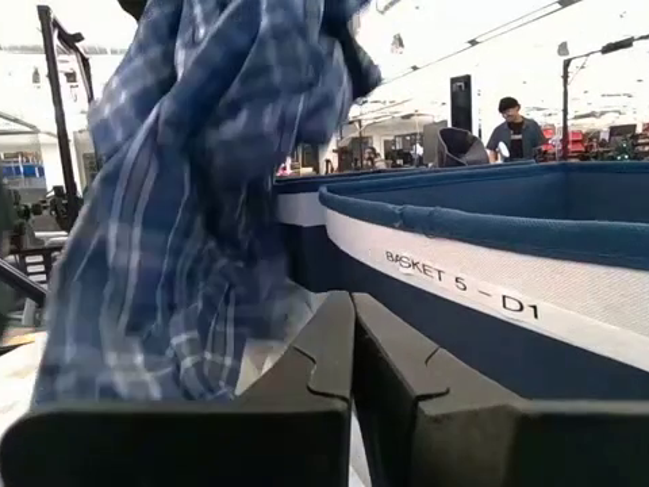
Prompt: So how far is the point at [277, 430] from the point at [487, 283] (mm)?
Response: Approximately 123 millimeters.

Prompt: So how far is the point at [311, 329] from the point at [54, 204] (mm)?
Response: Approximately 3030 millimeters.

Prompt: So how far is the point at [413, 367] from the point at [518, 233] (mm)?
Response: Approximately 71 millimeters.

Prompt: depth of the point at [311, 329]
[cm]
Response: Maybe 8.2 centimeters.

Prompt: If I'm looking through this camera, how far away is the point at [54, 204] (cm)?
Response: The camera is 260.8 centimeters from the point at [54, 204].

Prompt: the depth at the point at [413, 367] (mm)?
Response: Depth: 69 millimeters.

